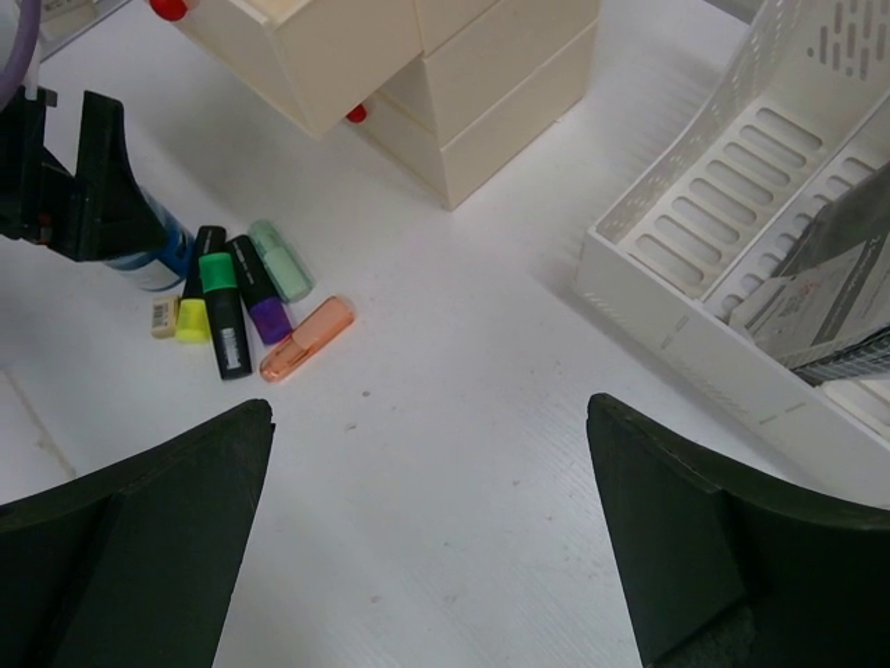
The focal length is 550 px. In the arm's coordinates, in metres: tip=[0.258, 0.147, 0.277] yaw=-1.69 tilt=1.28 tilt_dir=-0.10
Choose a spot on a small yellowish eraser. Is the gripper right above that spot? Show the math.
Small yellowish eraser: at (164, 309)
Going straight down, the gripper lands at: (470, 510)
Gap right in the picture ≈ -0.247 m
Gap up in the picture ≈ 0.160 m
Picture right, in the arm's axes = (cos(yaw), sin(yaw)) = (cos(-1.69), sin(-1.69)) = (-0.119, -0.993)
Picture up, in the arm's axes = (-sin(yaw), cos(yaw)) = (0.993, -0.119)
Move = gap right · picture right + gap up · picture up = -0.247 · (-0.119, -0.993) + 0.160 · (0.993, -0.119) = (0.188, 0.226) m
New position = tip + move = (0.258, 0.147) + (0.188, 0.226) = (0.446, 0.373) m
Distance to move = √(0.188² + 0.226²) = 0.294 m
Lined up (within 0.02 m)? 0.294 ≥ 0.02, so no
